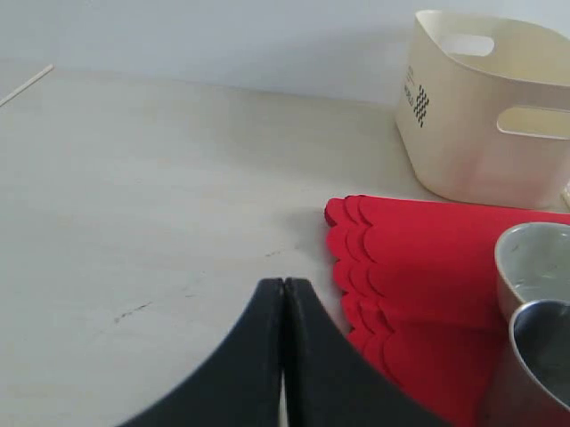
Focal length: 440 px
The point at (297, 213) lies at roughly 430 millimeters from the camera.
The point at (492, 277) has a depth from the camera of 360 millimeters.
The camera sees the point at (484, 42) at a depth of 607 millimeters.
